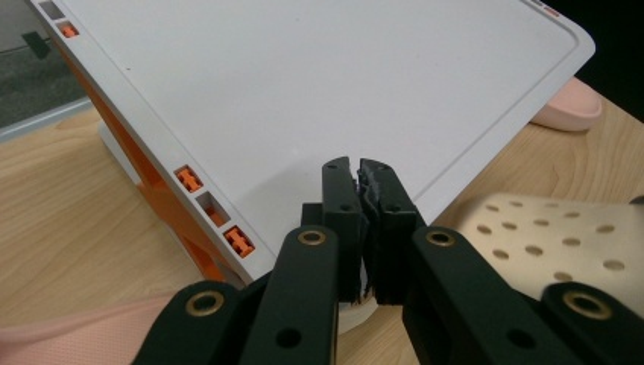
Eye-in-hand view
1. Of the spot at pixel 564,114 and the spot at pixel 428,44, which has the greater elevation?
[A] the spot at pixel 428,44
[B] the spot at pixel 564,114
[A] the spot at pixel 428,44
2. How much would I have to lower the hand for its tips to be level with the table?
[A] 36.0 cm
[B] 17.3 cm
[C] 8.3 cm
[B] 17.3 cm
